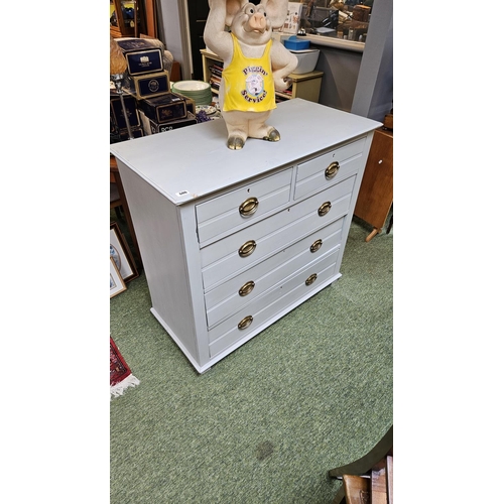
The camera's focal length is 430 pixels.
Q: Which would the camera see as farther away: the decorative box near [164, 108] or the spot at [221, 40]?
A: the decorative box near [164, 108]
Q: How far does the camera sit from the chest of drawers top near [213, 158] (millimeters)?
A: approximately 1510 mm
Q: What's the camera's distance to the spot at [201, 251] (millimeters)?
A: approximately 1485 mm
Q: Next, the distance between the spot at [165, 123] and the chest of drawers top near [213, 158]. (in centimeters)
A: approximately 56.7 cm
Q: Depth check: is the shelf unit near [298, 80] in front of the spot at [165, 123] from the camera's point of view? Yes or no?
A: no
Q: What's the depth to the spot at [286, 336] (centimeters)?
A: approximately 206.7 cm
